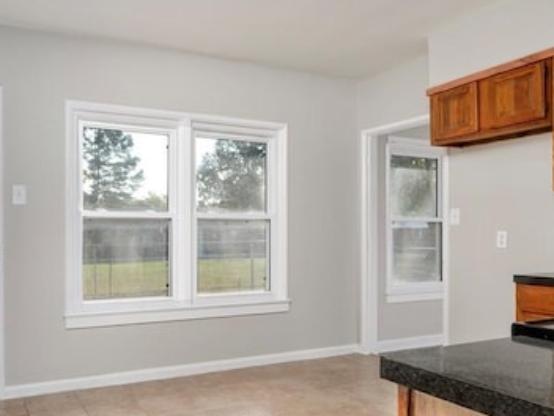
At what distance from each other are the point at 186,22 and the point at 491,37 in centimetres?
195

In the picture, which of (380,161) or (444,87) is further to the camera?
(380,161)

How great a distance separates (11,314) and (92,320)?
55 cm

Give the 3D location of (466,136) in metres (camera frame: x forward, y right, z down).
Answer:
(3.67, 1.21, -0.47)

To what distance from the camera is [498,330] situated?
143 inches

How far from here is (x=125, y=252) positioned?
4054 millimetres

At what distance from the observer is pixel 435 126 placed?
12.8 ft

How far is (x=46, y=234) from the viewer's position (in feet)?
12.0

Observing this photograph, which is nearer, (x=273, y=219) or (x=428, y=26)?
(x=428, y=26)

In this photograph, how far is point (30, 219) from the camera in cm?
359

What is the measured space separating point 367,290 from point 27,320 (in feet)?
9.55

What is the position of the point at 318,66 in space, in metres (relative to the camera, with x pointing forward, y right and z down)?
(4.71, 0.35, -1.21)

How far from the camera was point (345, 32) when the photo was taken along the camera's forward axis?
388 centimetres

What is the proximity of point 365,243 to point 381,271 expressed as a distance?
0.32 metres

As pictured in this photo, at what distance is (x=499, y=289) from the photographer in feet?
11.9

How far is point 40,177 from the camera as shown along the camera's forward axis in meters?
3.62

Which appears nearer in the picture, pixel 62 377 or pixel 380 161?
pixel 62 377

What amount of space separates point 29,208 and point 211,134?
1.55 metres

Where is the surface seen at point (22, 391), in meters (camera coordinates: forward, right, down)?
(3.55, -1.70, 1.23)

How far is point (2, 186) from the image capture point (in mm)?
3480

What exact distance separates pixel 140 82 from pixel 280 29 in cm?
112
